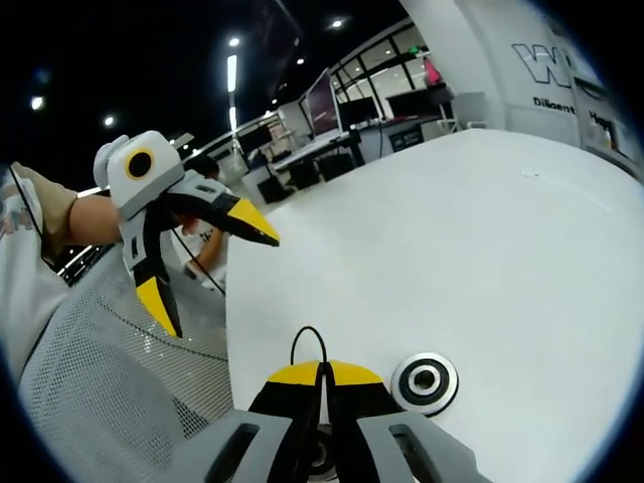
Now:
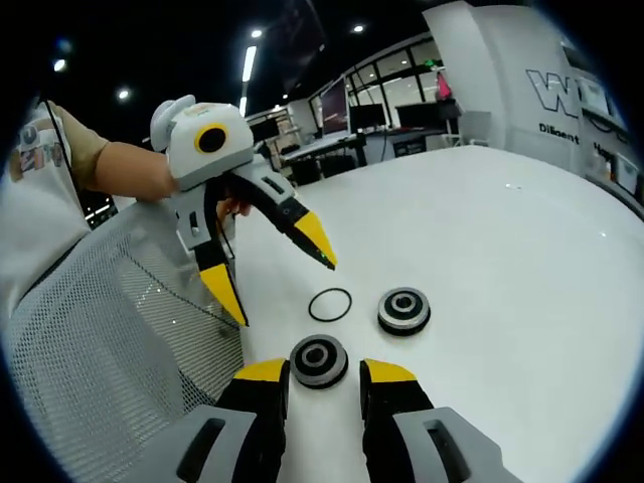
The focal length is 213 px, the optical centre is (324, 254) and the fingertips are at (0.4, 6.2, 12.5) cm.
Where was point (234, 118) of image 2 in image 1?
[156, 141]
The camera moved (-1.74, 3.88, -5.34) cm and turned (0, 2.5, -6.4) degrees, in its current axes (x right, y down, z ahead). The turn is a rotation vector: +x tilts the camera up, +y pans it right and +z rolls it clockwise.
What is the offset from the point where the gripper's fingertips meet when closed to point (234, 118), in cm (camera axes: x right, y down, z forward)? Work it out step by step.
Match in image 1: (156, 141)
Lens distortion: too large to triangulate
Depth by eye ≈ 13.4 cm
Right of the camera ≈ -7.2 cm
Down from the camera ≈ -10.9 cm
Offset = (right, down, depth) - fingertips = (-7.2, -10.9, 13.4) - (0.4, 6.2, 12.5) = (-7.6, -17.1, 0.9) cm
Between the fingers? no
